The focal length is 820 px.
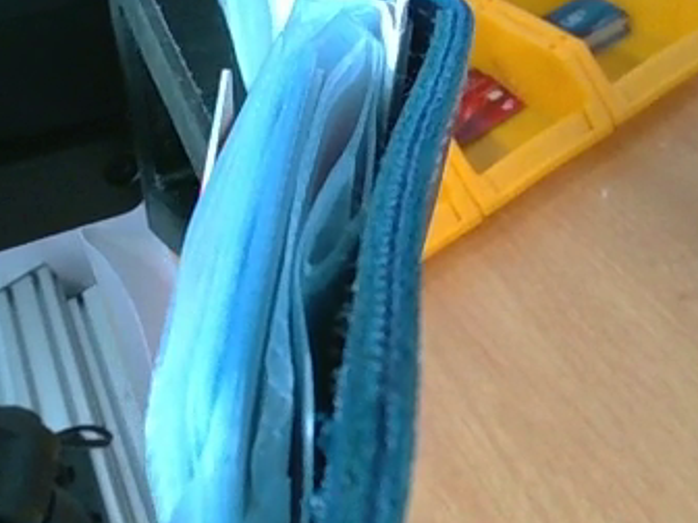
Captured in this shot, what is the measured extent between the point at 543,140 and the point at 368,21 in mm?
563

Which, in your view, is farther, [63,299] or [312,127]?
[63,299]

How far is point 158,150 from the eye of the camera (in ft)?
0.514

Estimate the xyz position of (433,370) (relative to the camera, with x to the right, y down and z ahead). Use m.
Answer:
(0.058, 0.078, 0.583)

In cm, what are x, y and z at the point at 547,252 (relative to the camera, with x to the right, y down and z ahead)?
(14.3, -0.6, 62.0)

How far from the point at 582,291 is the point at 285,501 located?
0.552 m

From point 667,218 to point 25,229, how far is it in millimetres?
529

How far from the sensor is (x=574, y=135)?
636 mm

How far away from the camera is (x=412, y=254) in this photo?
0.236 feet

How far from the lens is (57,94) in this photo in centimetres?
15.9

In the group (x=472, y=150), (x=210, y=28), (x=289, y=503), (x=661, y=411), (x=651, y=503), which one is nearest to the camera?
(x=289, y=503)

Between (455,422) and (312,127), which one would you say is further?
(455,422)

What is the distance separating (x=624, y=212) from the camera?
624 mm

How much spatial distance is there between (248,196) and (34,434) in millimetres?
473

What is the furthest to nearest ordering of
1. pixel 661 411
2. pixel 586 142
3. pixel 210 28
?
pixel 586 142
pixel 661 411
pixel 210 28

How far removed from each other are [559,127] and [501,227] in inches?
3.28

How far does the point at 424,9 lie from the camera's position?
0.090 metres

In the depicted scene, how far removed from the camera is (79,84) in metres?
0.160

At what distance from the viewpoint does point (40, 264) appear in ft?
2.589

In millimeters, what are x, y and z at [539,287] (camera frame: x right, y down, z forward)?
(134, 20, 603)

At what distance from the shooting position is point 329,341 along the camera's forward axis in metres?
0.068

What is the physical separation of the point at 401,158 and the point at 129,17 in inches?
3.07

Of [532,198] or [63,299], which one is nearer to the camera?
[532,198]
